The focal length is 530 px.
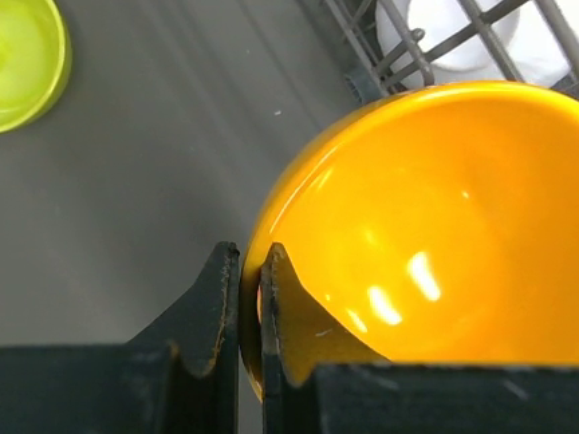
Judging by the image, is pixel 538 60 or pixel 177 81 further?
pixel 177 81

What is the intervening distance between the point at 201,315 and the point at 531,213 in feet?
0.387

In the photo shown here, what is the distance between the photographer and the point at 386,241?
0.180m

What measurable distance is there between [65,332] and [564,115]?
0.368 meters

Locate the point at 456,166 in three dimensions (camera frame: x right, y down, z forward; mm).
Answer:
(52, -16, 169)

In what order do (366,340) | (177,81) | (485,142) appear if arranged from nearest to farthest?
(485,142), (366,340), (177,81)

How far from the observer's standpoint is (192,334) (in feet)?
0.276

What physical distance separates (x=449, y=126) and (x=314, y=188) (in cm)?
4.4

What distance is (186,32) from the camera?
0.371 meters

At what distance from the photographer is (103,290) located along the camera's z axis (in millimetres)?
386

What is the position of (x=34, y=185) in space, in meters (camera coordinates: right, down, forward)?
(-0.192, -0.023, 0.378)

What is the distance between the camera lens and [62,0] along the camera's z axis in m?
0.366

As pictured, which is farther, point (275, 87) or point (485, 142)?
point (275, 87)

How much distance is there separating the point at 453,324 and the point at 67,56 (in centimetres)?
28.5

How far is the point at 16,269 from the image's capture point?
1.258 ft

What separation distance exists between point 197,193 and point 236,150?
0.139ft

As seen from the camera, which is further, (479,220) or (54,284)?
(54,284)

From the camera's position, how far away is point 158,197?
1.249 feet

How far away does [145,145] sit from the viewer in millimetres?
377

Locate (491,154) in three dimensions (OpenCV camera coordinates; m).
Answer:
(0.060, -0.019, 0.161)

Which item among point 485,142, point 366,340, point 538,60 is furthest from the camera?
point 538,60

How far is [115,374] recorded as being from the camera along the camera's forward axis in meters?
0.033

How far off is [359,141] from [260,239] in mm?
55
